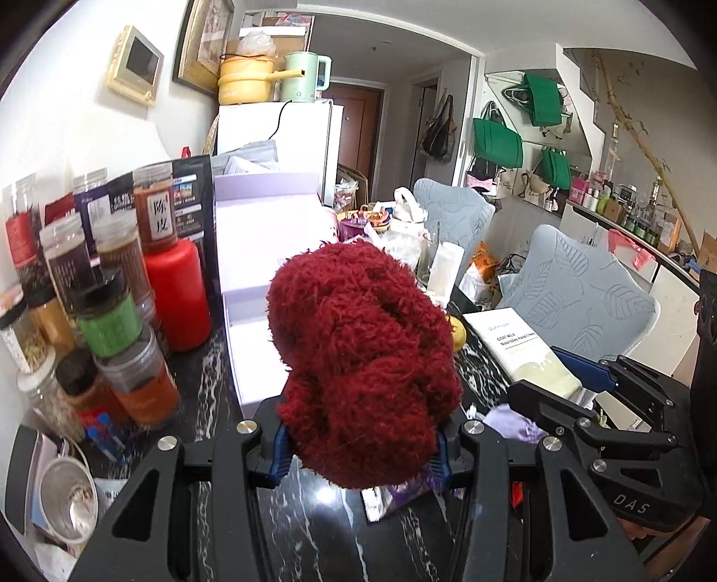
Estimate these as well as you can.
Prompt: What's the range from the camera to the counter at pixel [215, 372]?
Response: roughly 342 millimetres

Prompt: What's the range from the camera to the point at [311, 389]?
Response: roughly 79 millimetres

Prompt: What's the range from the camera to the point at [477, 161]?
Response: roughly 1759 millimetres

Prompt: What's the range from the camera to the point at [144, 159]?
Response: roughly 421 millimetres

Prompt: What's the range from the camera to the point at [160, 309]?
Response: roughly 306 millimetres

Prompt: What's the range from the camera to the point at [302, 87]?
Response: roughly 845 millimetres

